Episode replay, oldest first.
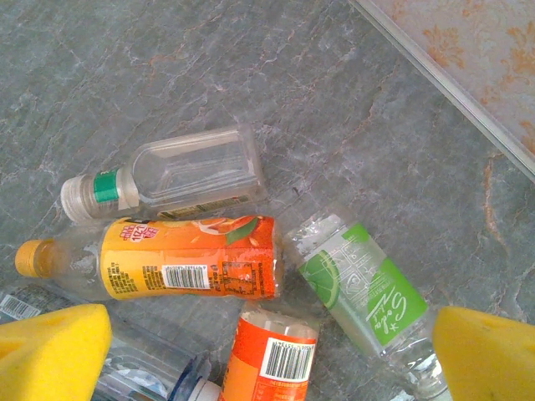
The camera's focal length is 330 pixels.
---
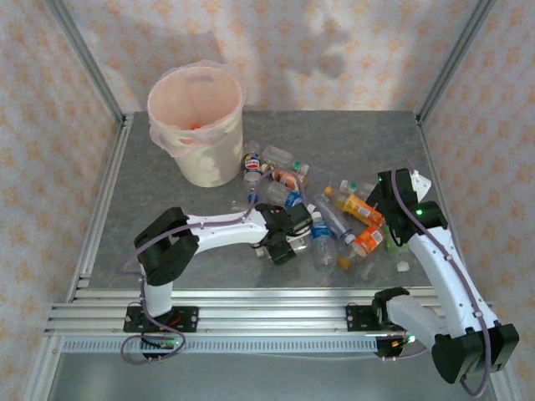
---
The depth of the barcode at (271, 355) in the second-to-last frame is 0.204 meters.
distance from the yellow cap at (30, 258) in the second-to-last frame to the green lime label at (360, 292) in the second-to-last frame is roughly 0.246 meters
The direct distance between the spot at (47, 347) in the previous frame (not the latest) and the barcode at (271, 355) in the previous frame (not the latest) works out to 0.159 meters.
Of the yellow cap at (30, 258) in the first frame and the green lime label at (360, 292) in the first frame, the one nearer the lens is the green lime label.
